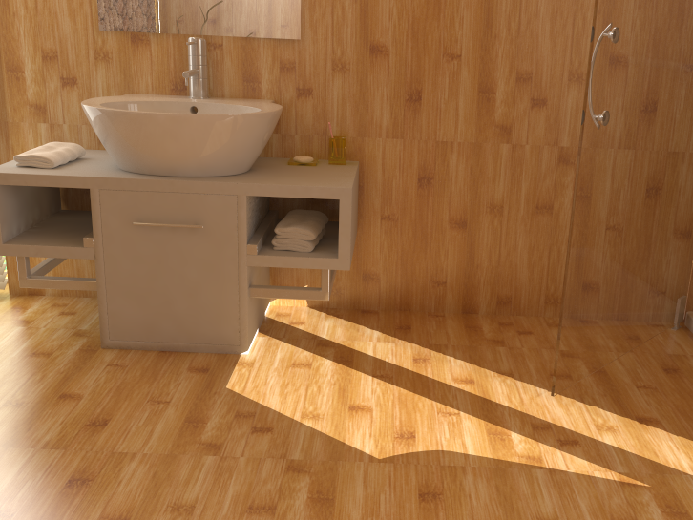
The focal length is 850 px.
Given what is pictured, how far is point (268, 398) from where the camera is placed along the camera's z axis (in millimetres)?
2484

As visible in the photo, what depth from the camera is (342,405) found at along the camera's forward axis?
2450 mm

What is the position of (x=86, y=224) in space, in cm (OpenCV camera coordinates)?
(-90, -12, 301)

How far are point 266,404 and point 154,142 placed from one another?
0.86m

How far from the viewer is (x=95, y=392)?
8.20 feet

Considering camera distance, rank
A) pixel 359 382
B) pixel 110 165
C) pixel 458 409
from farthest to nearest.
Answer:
pixel 110 165 > pixel 359 382 > pixel 458 409

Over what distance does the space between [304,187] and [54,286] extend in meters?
0.89

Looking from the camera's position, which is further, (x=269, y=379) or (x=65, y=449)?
(x=269, y=379)

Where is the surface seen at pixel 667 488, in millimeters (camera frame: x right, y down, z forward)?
(795, 565, 2034)

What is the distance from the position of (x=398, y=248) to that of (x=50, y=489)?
5.22 feet

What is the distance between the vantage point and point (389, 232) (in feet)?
10.4

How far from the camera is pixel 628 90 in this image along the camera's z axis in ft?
7.87

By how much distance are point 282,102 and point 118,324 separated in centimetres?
96

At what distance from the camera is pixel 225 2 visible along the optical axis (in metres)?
2.97

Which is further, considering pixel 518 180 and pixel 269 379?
pixel 518 180

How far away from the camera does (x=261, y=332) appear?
2995 millimetres

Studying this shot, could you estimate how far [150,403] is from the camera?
8.01 feet

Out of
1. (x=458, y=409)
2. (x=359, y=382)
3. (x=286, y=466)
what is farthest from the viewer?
(x=359, y=382)

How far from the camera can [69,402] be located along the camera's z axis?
2.44 metres

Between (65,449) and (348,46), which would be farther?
(348,46)

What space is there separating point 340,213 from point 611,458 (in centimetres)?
109

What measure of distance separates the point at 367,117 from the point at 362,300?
69 centimetres

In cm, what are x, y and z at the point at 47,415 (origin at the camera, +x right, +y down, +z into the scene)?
(-82, 43, 235)
